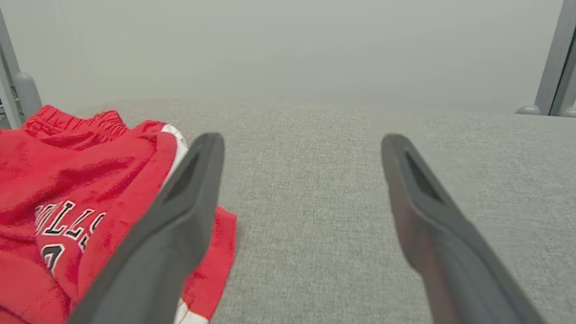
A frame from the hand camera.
Seen from the camera, the spot at (205, 292) lies at a depth of two hundred thirty-one millimetres.
In camera coordinates, the spot at (145, 85) has a depth of eight hundred eighteen millimetres.
The photo places the spot at (274, 175) at a depth of three hundred eighteen millimetres.
Seen from the camera, of the spot at (230, 295) and the spot at (347, 56) the further one is the spot at (347, 56).
Looking through the camera, the spot at (16, 146) is about three hundred eleven millimetres away.
The 3D distance between the spot at (16, 146) and the spot at (347, 56) comes to five hundred fifteen millimetres.
